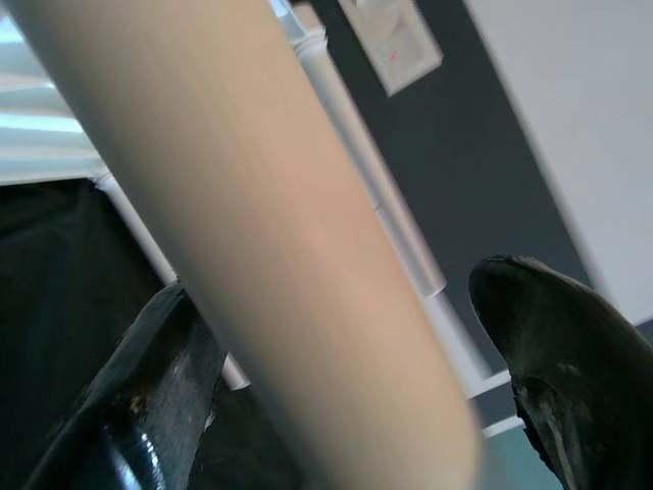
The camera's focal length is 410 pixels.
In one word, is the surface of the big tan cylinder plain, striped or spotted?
Plain

Give me the range from the camera to the pale round bar seen at x=265, y=235. Measure in cm. Leave out the unit.
6.1

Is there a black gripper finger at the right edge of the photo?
Yes, there is.

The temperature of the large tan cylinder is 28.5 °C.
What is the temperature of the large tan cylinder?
The large tan cylinder is at 28.5 °C.

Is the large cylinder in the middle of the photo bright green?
No, the large cylinder is a pale tan colour.

Depth of the spot at pixel x=398, y=383 from the viewer, in cm? Leave out the unit.
6.8

Please report the distance between the lens and the spot at pixel x=297, y=371. Measure in cm. Leave out the unit.
6.5

Estimate how far from the lens the spot at pixel x=362, y=376 is. Measure in cm. Leave out the unit.
6.5

